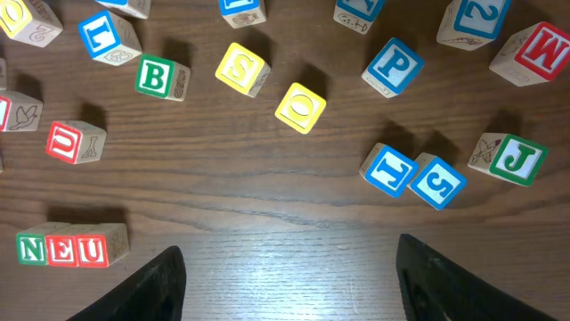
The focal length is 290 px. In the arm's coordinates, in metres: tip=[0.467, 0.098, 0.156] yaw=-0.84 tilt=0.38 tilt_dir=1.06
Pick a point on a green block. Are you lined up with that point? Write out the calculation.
Green block: pixel (521, 155)
Spot straight below the gripper: (306, 187)
Offset right in the image ≈ 0.151 m
Offset up in the image ≈ 0.032 m
Image right, in the arm's axes = (cos(yaw), sin(yaw)) = (cos(-0.84), sin(-0.84)) = (0.667, -0.745)
Image up, in the arm's axes = (-sin(yaw), cos(yaw)) = (0.745, 0.667)
Move = offset right × image right + offset up × image up = 0.151 × (0.667, -0.745) + 0.032 × (0.745, 0.667) = (0.125, -0.091) m
Goal = tip + move = (0.467, 0.098) + (0.125, -0.091) = (0.592, 0.007) m
Length of the move = √(0.125² + (-0.091)²) = 0.155 m
Lined up (within 0.02 m)? 0.155 ≥ 0.02, so no
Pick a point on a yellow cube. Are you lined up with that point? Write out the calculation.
Yellow cube: pixel (301, 106)
Spot straight below the gripper: (306, 187)
Offset right in the image ≈ -0.004 m
Offset up in the image ≈ 0.066 m
Image right, in the arm's axes = (cos(yaw), sin(yaw)) = (cos(-0.84), sin(-0.84)) = (0.667, -0.745)
Image up, in the arm's axes = (-sin(yaw), cos(yaw)) = (0.745, 0.667)
Move = offset right × image right + offset up × image up = -0.004 × (0.667, -0.745) + 0.066 × (0.745, 0.667) = (0.047, 0.047) m
Goal = tip + move = (0.467, 0.098) + (0.047, 0.047) = (0.514, 0.145) m
Length of the move = √(0.047² + 0.047²) = 0.066 m
Lined up (within 0.02 m)? 0.066 ≥ 0.02, so no
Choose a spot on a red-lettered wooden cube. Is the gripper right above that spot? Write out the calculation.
Red-lettered wooden cube: pixel (101, 244)
Spot straight below the gripper: (306, 187)
Offset right in the image ≈ -0.178 m
Offset up in the image ≈ -0.052 m
Image right, in the arm's axes = (cos(yaw), sin(yaw)) = (cos(-0.84), sin(-0.84)) = (0.667, -0.745)
Image up, in the arm's axes = (-sin(yaw), cos(yaw)) = (0.745, 0.667)
Move = offset right × image right + offset up × image up = -0.178 × (0.667, -0.745) + (-0.052) × (0.745, 0.667) = (-0.157, 0.098) m
Goal = tip + move = (0.467, 0.098) + (-0.157, 0.098) = (0.310, 0.196) m
Length of the move = √((-0.157)² + 0.098²) = 0.185 m
Lined up (within 0.02 m)? 0.185 ≥ 0.02, so no
